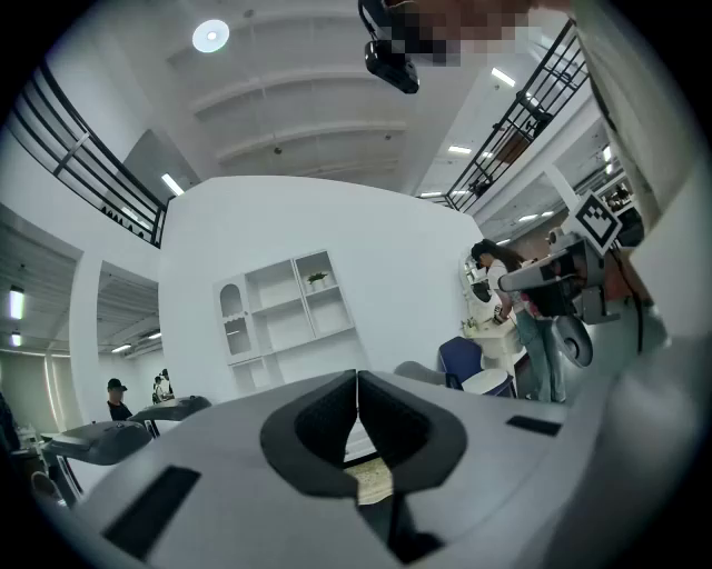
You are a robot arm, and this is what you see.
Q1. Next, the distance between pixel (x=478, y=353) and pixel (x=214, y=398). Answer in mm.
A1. 2528

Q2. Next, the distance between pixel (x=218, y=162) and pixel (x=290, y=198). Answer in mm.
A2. 3720

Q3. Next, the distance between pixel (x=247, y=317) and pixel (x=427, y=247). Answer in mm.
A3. 1814

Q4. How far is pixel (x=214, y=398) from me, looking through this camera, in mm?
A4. 1124

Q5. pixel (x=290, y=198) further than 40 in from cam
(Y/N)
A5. Y

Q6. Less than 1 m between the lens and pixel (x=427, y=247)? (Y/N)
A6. N

